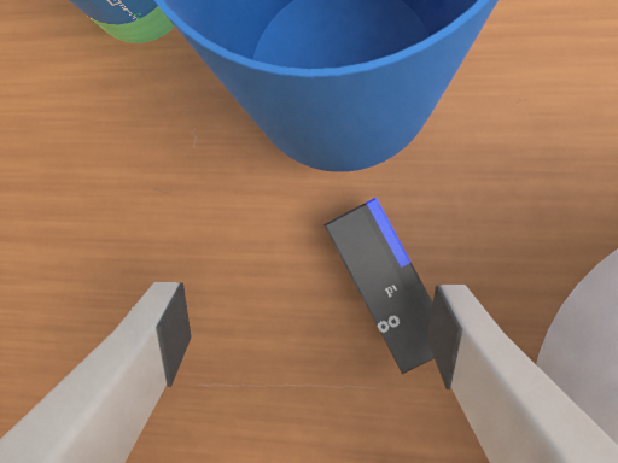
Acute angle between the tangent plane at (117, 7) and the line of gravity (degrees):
0 degrees
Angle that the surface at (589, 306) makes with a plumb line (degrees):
1 degree
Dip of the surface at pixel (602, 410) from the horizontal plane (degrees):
89 degrees
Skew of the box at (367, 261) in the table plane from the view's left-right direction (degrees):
62 degrees
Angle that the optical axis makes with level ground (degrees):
83 degrees
